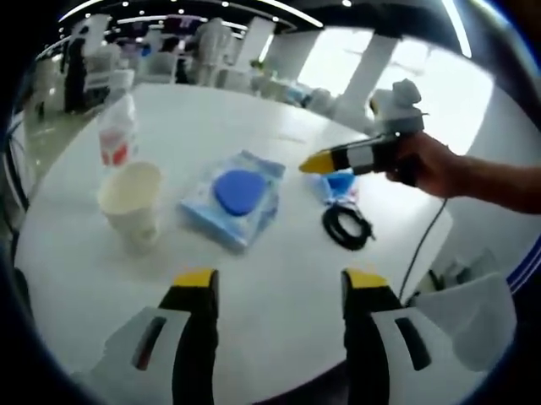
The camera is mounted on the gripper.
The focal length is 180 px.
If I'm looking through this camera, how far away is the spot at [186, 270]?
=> 0.168 m
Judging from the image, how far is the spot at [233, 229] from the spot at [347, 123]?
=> 1.612 m
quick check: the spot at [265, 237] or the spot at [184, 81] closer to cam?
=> the spot at [265, 237]
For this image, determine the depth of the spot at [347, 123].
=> 1.475 m
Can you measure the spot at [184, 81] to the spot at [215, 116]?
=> 2.034 m
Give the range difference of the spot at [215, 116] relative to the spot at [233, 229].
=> 0.287 m
